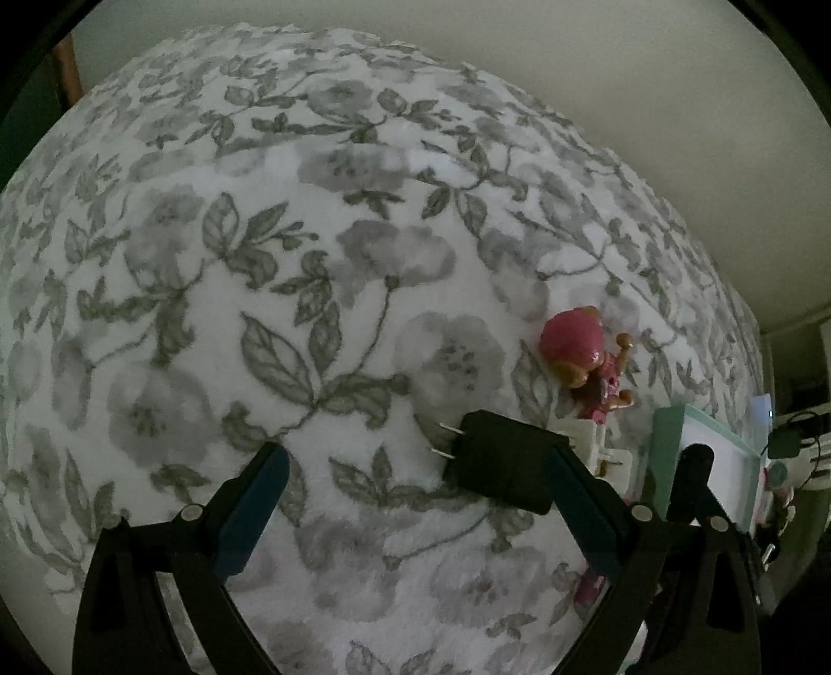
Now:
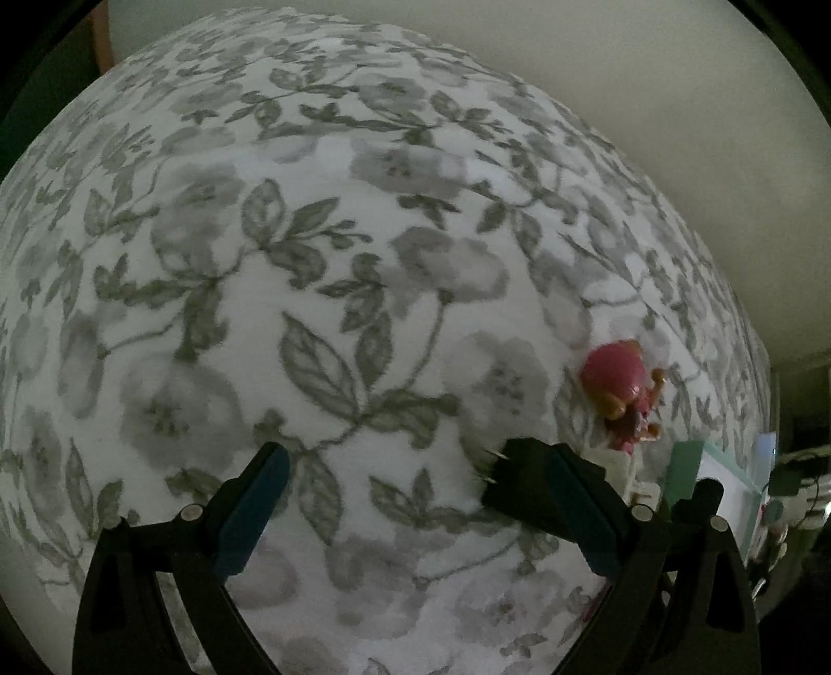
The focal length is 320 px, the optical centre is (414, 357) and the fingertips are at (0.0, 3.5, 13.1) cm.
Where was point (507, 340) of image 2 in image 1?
[456, 318]
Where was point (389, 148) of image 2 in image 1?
[334, 150]
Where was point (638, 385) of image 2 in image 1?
[598, 350]
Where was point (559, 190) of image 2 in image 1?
[509, 170]
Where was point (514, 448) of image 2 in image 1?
[469, 422]
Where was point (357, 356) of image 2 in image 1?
[309, 346]
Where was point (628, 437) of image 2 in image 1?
[597, 405]
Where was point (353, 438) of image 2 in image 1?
[311, 422]
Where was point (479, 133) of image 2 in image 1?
[425, 124]
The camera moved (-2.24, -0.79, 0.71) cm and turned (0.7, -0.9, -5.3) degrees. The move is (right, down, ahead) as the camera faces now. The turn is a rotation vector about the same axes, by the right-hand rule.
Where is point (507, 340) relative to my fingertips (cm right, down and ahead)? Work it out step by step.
In image 1: (456, 318)
Lens distortion: small
Corrected for the turn = (456, 318) rotated by (-0.7, 0.9, 5.3) degrees = (464, 326)
Disparity in x = 464 - 507 = -43 px
Pixels from centre = 464 - 414 = 50 px
Depth = (focal length * move right - pixels from centre * move ahead) / disparity = (320 * (-2.24) - 50 * 0.71) / (-43) = (-716.8 - 35.5) / (-43) = -752.3 / (-43) = 17.5 cm
Right of the camera = (x - centre x) * depth / focal length = (507 - 414) * 17.5 / 320 = 5.1 cm
Down from the camera = (y - centre y) * depth / focal length = (340 - 357) * 17.5 / 320 = -0.9 cm
Offset = (right, down, depth) - fingertips = (5.1, -0.9, 17.5) - (0.0, 3.5, 13.1) = (5.1, -4.4, 4.4) cm
Between the fingers? no
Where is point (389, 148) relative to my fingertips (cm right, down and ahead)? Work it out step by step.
In image 1: (334, 150)
Lens distortion: too large to triangulate
Depth by eye ~ 16.9 cm
Right of the camera ~ -1.5 cm
Down from the camera ~ -13.0 cm
Offset = (right, down, depth) - fingertips = (-1.5, -13.0, 16.9) - (0.0, 3.5, 13.1) = (-1.5, -16.5, 3.8) cm
Between the fingers? no
